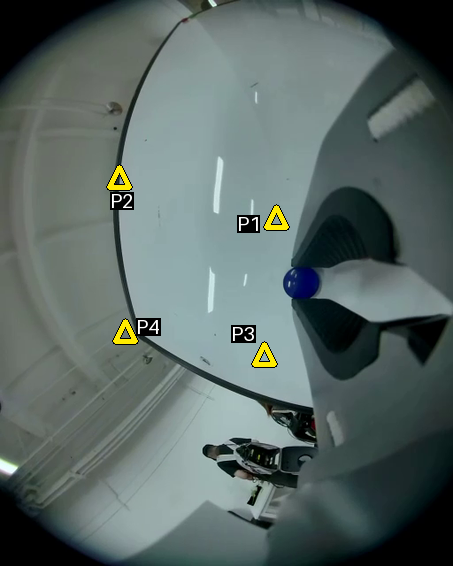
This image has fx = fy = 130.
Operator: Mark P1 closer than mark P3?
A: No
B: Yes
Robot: B
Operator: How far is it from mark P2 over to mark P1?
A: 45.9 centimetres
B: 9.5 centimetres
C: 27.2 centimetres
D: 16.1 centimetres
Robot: C
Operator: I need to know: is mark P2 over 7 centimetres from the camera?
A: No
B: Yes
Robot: B
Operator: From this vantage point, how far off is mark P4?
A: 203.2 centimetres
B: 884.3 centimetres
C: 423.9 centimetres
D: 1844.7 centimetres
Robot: A
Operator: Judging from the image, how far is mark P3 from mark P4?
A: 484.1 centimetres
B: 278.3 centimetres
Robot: B
